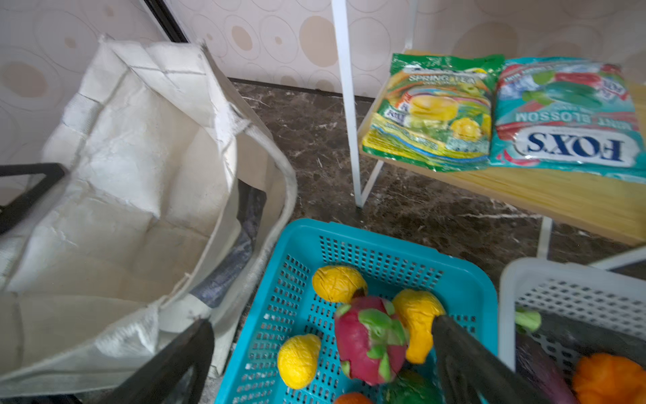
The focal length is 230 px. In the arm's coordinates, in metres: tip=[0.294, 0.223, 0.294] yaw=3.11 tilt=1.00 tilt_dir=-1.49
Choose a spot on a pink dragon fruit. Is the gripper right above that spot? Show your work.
Pink dragon fruit: pixel (370, 339)
Going straight down, the gripper lands at: (348, 334)
Offset right in the image ≈ 0.022 m
Offset up in the image ≈ -0.004 m
Image right, in the arm's axes = (cos(yaw), sin(yaw)) = (cos(3.11), sin(3.11)) = (-1.000, 0.032)
Image up, in the arm's axes = (-sin(yaw), cos(yaw)) = (-0.032, -1.000)
Move = offset right × image right + offset up × image up = 0.022 × (-1.000, 0.032) + (-0.004) × (-0.032, -1.000) = (-0.022, 0.005) m
Target = tip + move = (0.294, 0.223) + (-0.022, 0.005) = (0.272, 0.228) m
Length of the move = √((-0.022)² + 0.005²) = 0.023 m
Lined up (within 0.02 m)? 0.023 ≥ 0.02, so no
